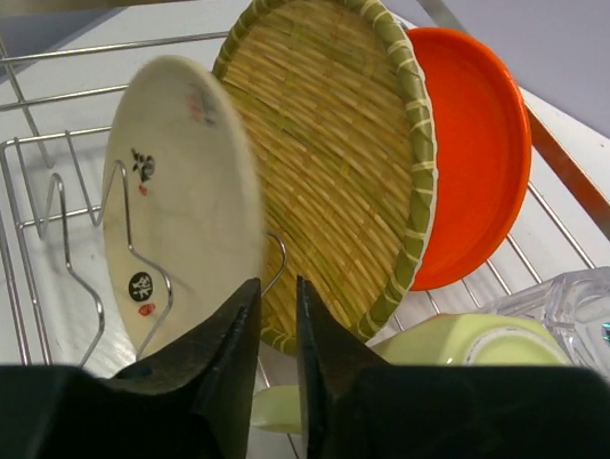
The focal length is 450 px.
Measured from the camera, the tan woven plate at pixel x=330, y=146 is 20.2 centimeters away.
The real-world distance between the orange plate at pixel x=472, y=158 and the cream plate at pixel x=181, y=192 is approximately 15.4 centimeters.
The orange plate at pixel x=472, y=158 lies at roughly 24.3 centimeters from the camera.
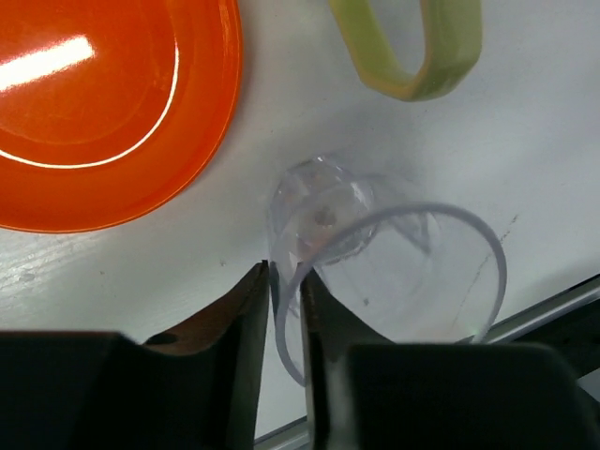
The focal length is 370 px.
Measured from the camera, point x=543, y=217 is 24.9 centimeters away.
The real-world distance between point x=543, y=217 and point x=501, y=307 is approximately 7.2 centimeters.
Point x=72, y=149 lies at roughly 15.4 centimeters from the camera.
